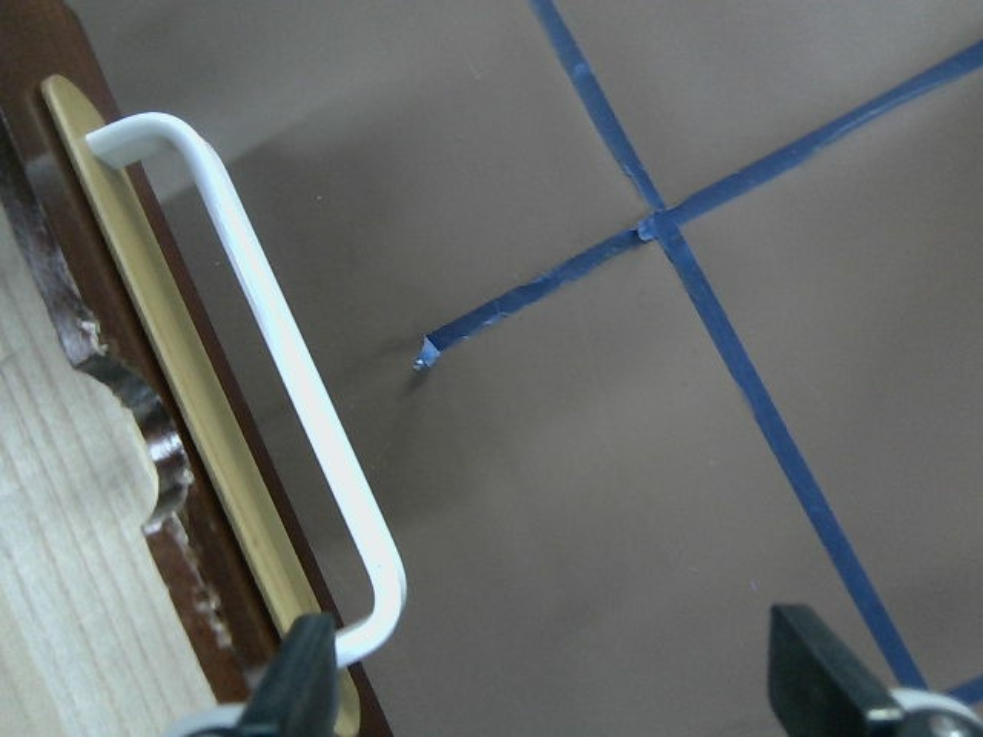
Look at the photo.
Query: Give me the in-plane correction for aiming the gripper at the white handle at 131,138. I need it in cm. A rough figure will do.
Result: 11 cm left and 12 cm up
Query: what's the forward distance to the white handle at 131,138 from the fingertips along the tool axis
I need it in cm. A rough figure will do.
Result: 5 cm
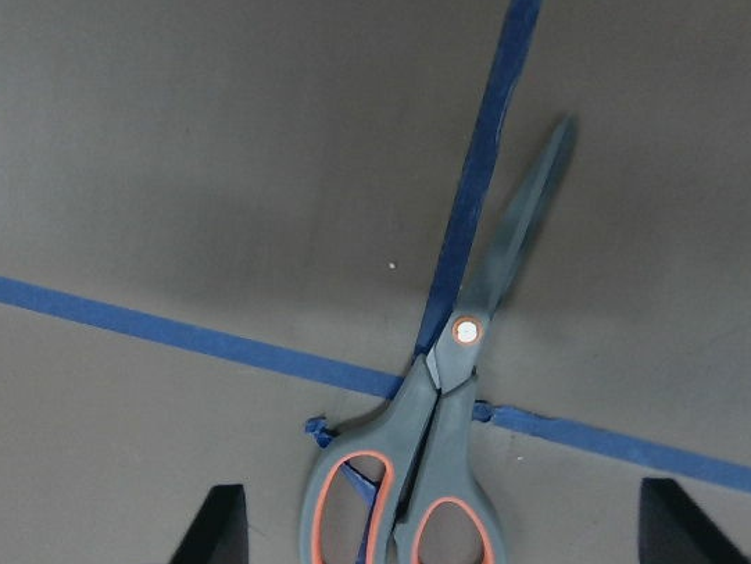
Query: what's the forward distance to the scissors at 417,439 from the fingertips along the tool axis
I need it in cm. A rough figure will do.
Result: 5 cm
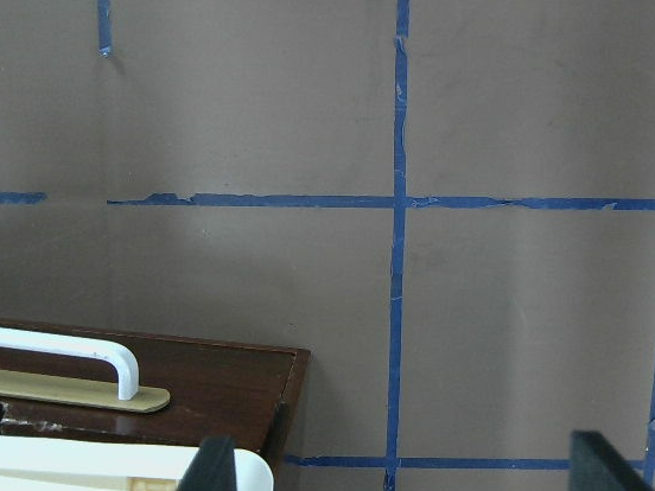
Query: what's the forward distance to the white handle at 2,337 from the fingertips along the tool axis
I need it in cm. A rough figure will do.
Result: 16 cm
